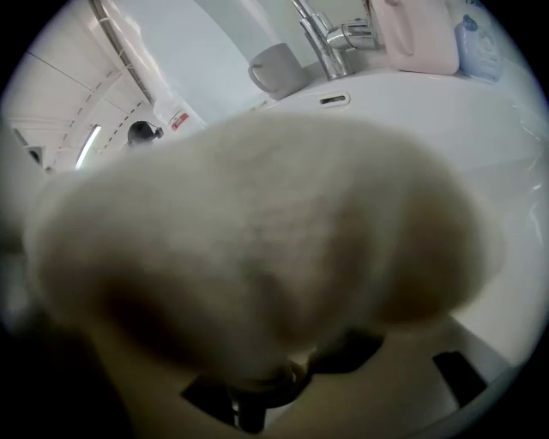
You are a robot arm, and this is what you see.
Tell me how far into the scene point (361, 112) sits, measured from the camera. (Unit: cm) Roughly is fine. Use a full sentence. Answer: From the lens, point (361, 112) is about 12 cm away.
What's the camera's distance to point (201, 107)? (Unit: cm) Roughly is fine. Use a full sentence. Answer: Seen from the camera, point (201, 107) lies at a depth of 69 cm.
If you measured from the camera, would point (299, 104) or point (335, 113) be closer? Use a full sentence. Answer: In the comparison between point (299, 104) and point (335, 113), the closer to the camera is point (335, 113).
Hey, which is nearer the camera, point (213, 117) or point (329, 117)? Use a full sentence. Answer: In this photo, of point (213, 117) and point (329, 117), the one closer to the camera is point (329, 117).
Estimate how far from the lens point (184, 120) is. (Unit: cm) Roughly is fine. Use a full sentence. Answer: Point (184, 120) appears at a camera distance of 87 cm.
